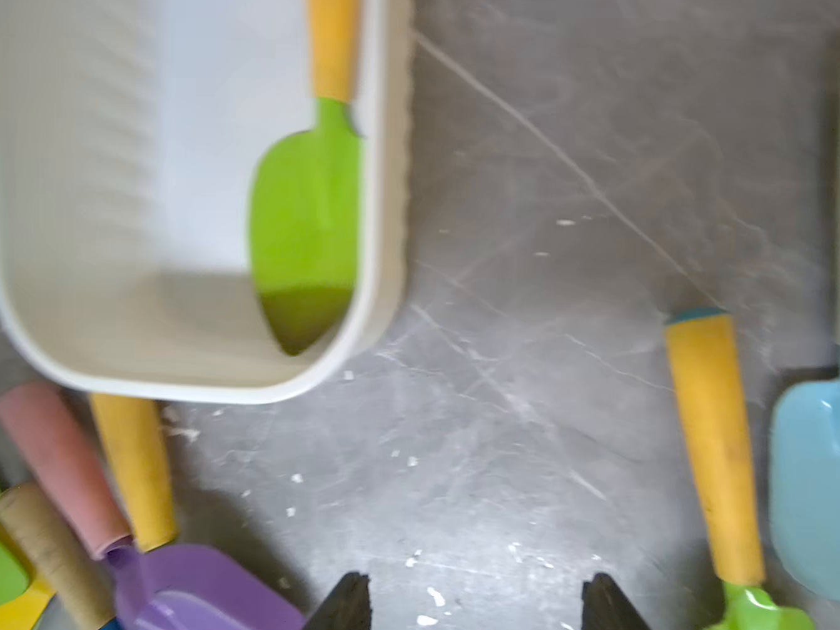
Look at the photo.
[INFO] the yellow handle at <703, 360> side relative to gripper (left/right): right
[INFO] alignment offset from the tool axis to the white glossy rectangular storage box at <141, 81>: 16 cm left, then 11 cm up
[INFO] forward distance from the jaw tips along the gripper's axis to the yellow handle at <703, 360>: 9 cm
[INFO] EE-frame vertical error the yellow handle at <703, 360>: 1 cm up
